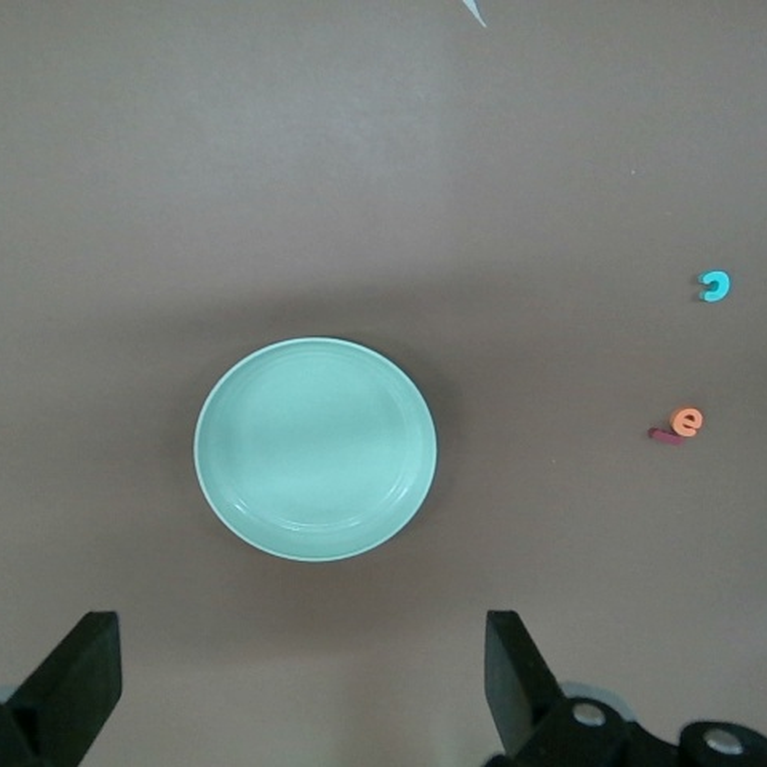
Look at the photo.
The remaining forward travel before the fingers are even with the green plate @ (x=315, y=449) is 36.1cm.
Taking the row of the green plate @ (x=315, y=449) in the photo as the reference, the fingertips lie below it.
